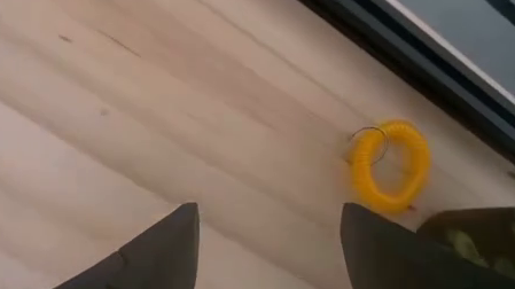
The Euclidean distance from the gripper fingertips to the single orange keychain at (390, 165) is 13.0 cm.
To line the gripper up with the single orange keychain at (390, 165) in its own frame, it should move 7.7 cm to the right and 2.5 cm down.
